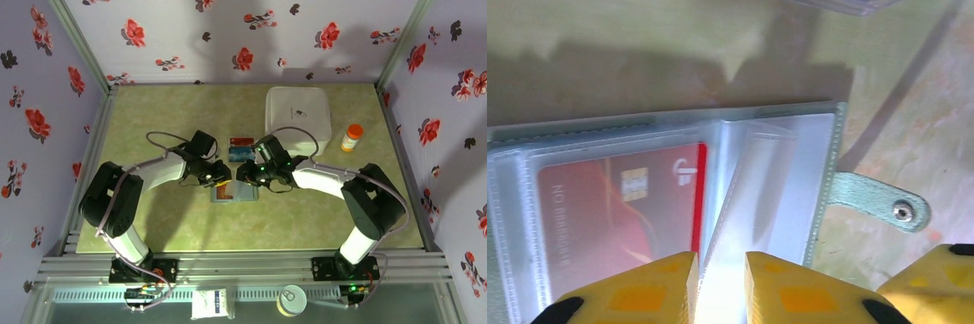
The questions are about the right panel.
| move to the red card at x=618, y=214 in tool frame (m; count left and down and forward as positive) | (0.033, -0.005, 0.009) |
